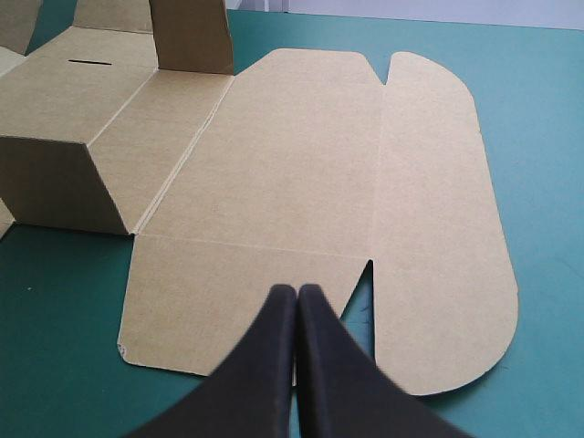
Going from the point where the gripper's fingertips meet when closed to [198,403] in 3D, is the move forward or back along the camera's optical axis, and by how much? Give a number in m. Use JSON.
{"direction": "back", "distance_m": 0.055}

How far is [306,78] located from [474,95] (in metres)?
0.196

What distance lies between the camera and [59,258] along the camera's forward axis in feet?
1.093

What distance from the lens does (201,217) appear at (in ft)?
1.197

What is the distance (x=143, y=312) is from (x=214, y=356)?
0.195 feet

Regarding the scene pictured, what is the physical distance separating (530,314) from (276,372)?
27.9cm

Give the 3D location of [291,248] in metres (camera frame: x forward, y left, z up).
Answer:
(0.342, -0.001, -0.039)

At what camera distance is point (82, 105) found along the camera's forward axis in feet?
1.603

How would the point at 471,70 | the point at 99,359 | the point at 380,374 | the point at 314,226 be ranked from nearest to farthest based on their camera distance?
1. the point at 380,374
2. the point at 99,359
3. the point at 314,226
4. the point at 471,70

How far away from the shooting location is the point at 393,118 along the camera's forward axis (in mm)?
483

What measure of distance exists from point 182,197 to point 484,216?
250 mm

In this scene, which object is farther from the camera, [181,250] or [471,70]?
[471,70]

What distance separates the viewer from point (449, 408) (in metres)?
0.255

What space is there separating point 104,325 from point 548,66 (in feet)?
1.923

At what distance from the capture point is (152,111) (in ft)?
1.580

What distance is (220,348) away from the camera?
0.914 ft

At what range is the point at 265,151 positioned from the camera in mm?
439

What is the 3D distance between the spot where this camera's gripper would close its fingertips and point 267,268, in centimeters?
20.4

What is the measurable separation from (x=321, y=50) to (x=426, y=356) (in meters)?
0.446

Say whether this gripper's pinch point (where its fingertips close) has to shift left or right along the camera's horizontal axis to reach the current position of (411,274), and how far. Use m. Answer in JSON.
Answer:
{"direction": "right", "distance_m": 0.085}

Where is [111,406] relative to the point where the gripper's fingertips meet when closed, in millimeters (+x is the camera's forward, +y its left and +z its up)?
(131, 101, -84)

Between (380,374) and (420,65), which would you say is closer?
(380,374)

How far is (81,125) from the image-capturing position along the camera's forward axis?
0.460 m

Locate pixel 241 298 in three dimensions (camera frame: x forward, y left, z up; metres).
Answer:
(0.306, 0.033, -0.069)

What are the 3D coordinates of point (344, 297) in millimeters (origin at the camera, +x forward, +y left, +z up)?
(306, -36, -68)

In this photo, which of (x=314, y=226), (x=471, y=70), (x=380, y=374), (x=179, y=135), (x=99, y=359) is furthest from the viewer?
(x=471, y=70)

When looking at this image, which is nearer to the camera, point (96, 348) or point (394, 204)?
point (96, 348)
